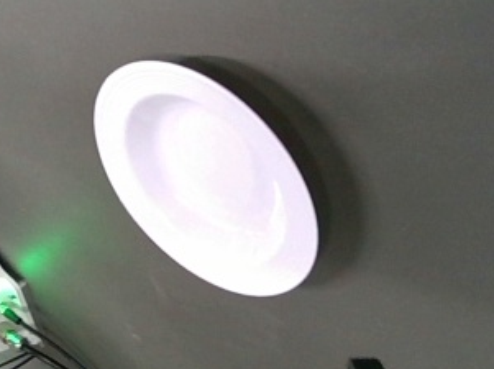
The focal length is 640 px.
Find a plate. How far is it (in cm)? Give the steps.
Pixel: (197, 169)
Edge pixels: (107, 80), (304, 277)
Span in pixels = √((304 − 107)² + (277 − 80)²) = 279 px
Real span ≈ 21.4 cm
Depth = focal length × real span / span in pixels = 640 × 21.4 / 279 = 49.1 cm
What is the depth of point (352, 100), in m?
0.404
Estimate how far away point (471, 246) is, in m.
0.405
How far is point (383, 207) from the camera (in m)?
0.436
